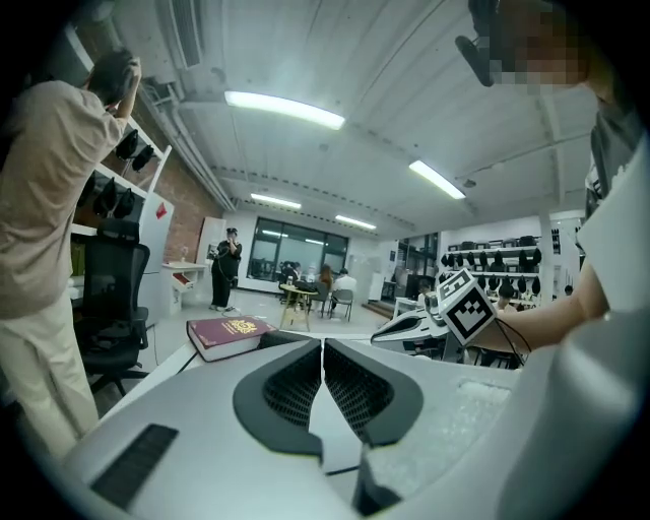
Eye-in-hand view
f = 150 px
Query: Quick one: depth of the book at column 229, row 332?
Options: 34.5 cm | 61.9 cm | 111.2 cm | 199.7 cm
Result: 34.5 cm
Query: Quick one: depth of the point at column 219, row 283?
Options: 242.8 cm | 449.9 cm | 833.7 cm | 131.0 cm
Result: 242.8 cm
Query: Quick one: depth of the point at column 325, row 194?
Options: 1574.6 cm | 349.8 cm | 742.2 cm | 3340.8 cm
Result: 349.8 cm
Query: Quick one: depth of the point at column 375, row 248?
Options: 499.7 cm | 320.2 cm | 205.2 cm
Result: 499.7 cm
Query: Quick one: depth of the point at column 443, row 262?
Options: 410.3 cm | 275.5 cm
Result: 275.5 cm
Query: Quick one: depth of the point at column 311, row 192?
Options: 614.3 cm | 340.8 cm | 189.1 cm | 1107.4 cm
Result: 340.8 cm
